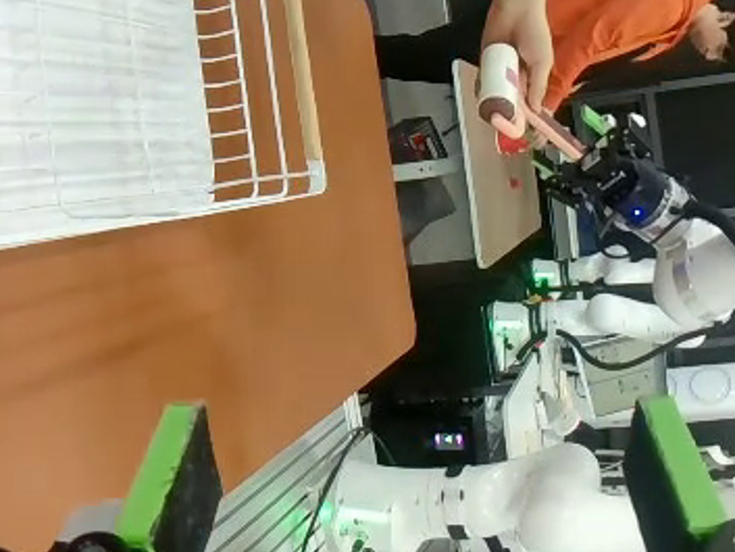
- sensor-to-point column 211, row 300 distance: 28.8 inches
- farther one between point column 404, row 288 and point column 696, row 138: point column 696, row 138
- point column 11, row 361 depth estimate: 19.0 inches
